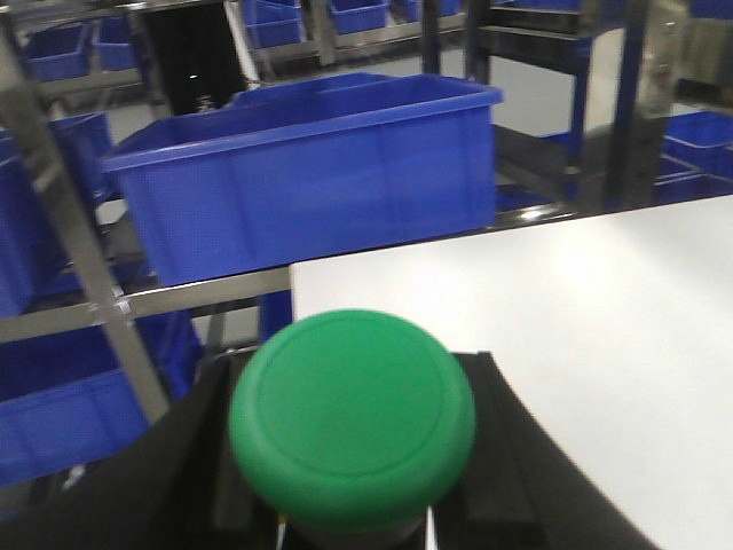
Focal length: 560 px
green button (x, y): x=351, y=411
